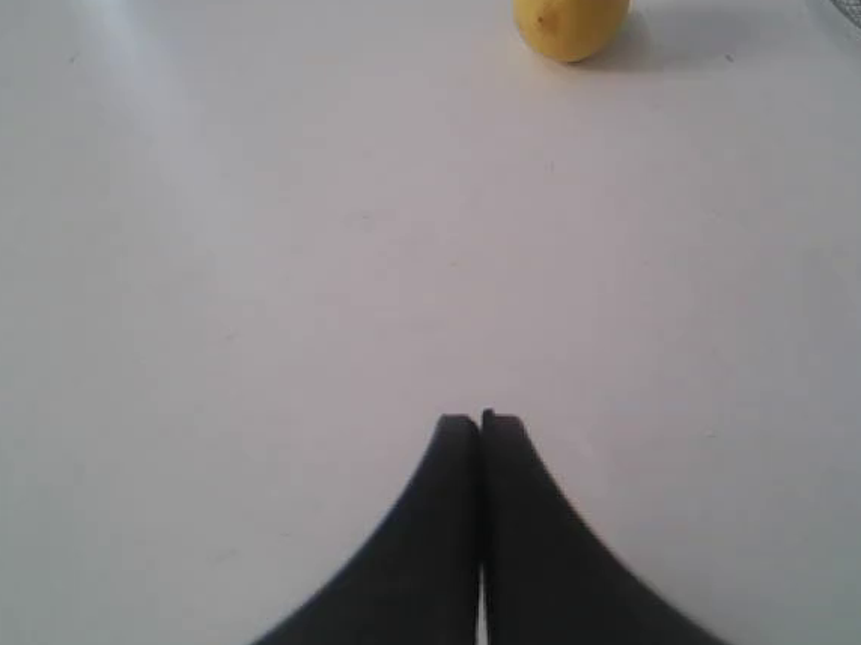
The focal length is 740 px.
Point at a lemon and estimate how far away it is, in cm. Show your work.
Position in the image: (572, 0)
Opposite edges: (512, 4), (629, 4)
Size in the image = 629 - 512 = 117 px
Physical size ≈ 5.9 cm
Depth = focal length × physical size / size in the image = 740 × 5.9 / 117 = 37.3 cm
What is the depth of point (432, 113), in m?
0.374
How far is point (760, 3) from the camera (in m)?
0.417
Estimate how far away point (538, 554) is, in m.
0.077
